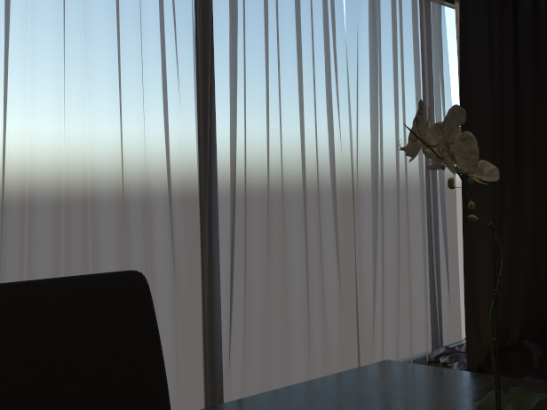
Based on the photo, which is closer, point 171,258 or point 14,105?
point 14,105

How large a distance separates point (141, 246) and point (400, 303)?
1919 millimetres

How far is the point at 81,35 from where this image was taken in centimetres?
334

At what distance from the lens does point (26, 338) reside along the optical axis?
1.44 metres

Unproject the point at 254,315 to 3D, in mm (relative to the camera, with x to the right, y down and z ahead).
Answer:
(-87, 546, 3985)

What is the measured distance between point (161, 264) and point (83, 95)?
2.61ft

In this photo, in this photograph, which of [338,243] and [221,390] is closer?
[221,390]

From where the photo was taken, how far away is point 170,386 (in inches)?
142

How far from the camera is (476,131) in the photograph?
484cm

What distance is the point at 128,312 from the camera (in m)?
1.56

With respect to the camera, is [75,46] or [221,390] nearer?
[75,46]

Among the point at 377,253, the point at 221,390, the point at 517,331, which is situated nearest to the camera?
the point at 221,390

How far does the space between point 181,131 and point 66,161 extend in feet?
1.80

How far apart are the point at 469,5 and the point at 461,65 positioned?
0.43m

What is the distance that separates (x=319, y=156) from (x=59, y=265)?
1.62 m

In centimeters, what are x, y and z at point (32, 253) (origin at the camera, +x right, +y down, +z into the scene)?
(-90, 18, 324)

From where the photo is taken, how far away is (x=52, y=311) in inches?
58.2

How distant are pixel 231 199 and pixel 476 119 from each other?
6.12ft

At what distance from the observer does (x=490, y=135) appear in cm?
484

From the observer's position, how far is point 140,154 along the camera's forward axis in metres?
3.52

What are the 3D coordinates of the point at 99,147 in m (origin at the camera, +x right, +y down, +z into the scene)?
(-0.71, -0.24, 3.43)

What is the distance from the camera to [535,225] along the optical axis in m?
5.31

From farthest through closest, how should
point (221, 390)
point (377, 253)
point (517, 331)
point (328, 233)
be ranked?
point (517, 331)
point (377, 253)
point (328, 233)
point (221, 390)
